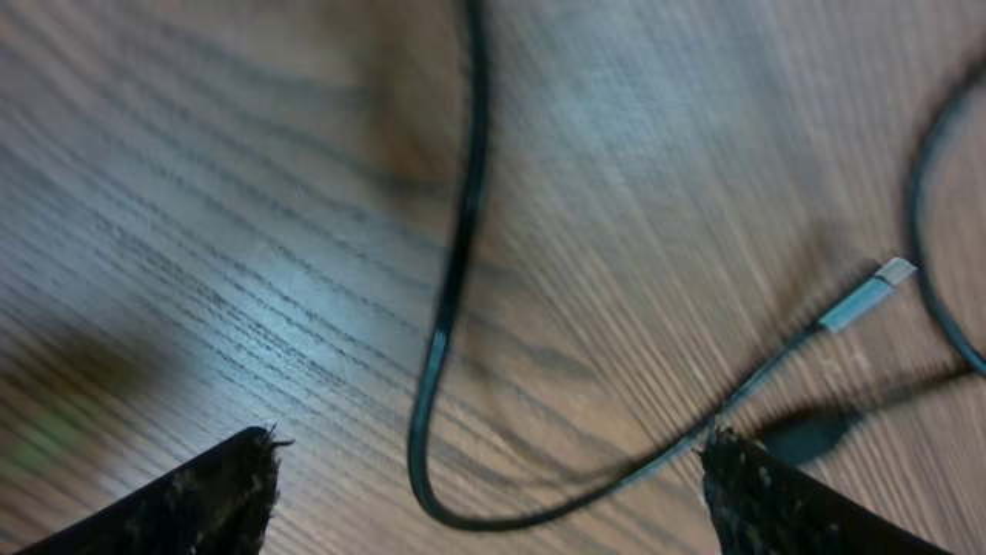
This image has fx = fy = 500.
Prompt: Is the silver plug @ (871,293) left or right of the gripper, and by how much?
Response: Right 12.9 cm

Prompt: What's the approach-axis offset to the silver plug @ (871,293) from the fingertips?
Response: 7.9 cm

